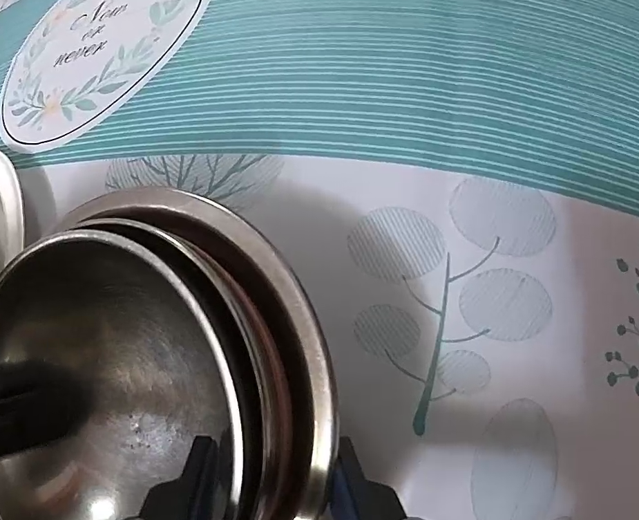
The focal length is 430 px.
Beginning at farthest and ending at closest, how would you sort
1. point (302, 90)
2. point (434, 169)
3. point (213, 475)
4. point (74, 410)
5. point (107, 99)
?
point (107, 99), point (302, 90), point (434, 169), point (74, 410), point (213, 475)

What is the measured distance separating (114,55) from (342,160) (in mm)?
179

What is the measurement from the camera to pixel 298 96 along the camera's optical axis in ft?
0.619

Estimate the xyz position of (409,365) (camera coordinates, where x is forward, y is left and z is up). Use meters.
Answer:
(0.149, -0.034, -0.038)

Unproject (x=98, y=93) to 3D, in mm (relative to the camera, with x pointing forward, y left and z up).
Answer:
(226, 133, 111)

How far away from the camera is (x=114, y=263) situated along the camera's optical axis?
114 mm

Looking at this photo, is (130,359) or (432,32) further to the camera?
(432,32)

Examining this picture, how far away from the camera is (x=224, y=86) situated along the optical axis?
201mm

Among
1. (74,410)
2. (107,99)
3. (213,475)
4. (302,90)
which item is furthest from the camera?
(107,99)

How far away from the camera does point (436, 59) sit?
0.178 meters

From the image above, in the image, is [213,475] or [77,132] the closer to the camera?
[213,475]

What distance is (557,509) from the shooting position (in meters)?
0.122

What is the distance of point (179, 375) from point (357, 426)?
0.069 metres

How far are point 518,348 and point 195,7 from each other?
0.255 meters

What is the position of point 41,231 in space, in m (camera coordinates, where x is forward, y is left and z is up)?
(0.210, 0.161, 0.024)

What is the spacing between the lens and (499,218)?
15.5cm

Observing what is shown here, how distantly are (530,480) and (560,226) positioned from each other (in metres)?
0.098

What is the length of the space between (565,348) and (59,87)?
1.079 feet

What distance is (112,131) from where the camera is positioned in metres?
0.213

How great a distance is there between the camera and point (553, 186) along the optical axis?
0.153 meters

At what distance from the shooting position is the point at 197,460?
9.2 cm

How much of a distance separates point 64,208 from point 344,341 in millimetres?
174

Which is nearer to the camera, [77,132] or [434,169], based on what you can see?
[434,169]
